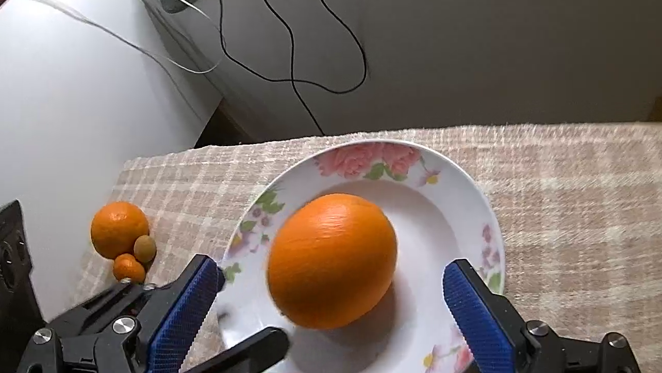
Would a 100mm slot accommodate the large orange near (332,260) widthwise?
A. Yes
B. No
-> A. Yes
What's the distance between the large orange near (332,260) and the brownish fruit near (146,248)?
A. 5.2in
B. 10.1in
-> B. 10.1in
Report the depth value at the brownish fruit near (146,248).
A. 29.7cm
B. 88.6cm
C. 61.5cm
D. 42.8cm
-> A. 29.7cm
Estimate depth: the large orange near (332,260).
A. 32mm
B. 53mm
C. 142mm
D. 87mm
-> C. 142mm
